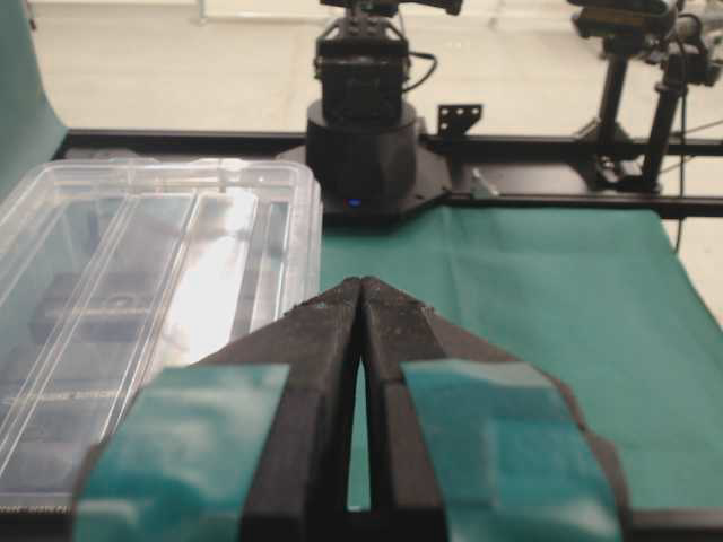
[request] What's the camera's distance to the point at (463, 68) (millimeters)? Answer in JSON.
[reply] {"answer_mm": 3103}
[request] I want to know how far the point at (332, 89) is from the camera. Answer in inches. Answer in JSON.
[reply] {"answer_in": 28.0}
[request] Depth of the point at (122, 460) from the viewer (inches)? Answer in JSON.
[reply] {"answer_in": 2.7}
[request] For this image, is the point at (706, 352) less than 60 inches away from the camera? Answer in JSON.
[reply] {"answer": true}
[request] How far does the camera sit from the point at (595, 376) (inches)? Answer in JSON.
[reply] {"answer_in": 22.2}
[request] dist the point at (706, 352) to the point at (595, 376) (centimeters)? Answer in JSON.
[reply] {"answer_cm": 10.7}
